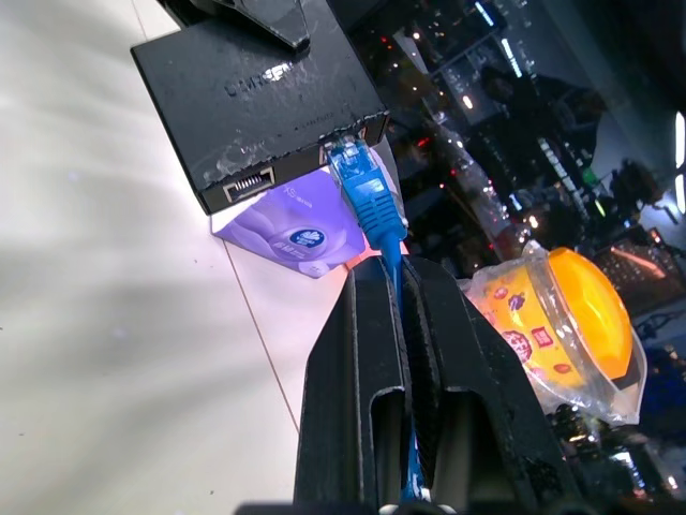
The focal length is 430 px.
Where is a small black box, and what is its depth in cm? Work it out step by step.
Position in the image: (249, 109)
Edges: (235, 25), (299, 175)
Size in the image = √((299 − 235)² + (175 − 25)²) = 163 px
Real size ≈ 4.6 cm
Depth = focal length × real size ÷ size in the image = 430 × 4.6 ÷ 163 = 12.1 cm
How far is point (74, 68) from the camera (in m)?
0.280
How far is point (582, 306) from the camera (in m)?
0.421
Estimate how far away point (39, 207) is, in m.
0.210
